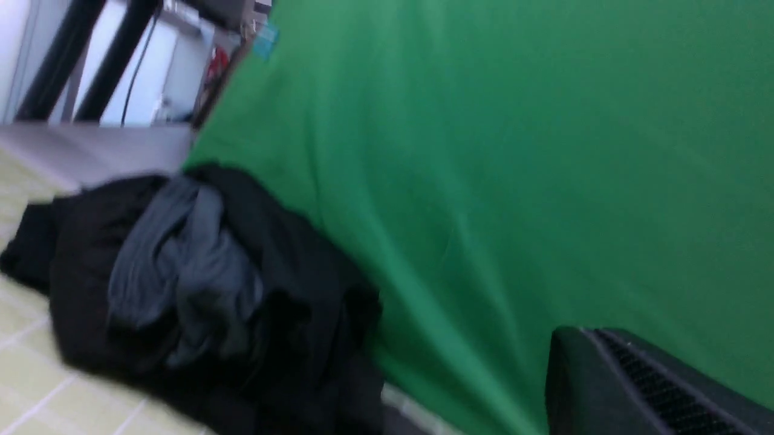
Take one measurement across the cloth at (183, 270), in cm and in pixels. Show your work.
Physical span ≈ 9.5 cm
Opposite edges: (111, 275), (254, 267)
Span in the image = √((254 − 111)² + (275 − 267)²) = 143 px
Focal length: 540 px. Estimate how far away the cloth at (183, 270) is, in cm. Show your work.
Depth = focal length × physical span / span in the image = 540 × 9.5 / 143 = 35.9 cm
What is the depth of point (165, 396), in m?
0.40
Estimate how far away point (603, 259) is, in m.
0.63
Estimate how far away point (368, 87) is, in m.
0.61
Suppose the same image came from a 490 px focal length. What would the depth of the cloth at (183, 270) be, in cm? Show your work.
Depth = focal length × physical span / span in the image = 490 × 9.5 / 143 = 32.6 cm
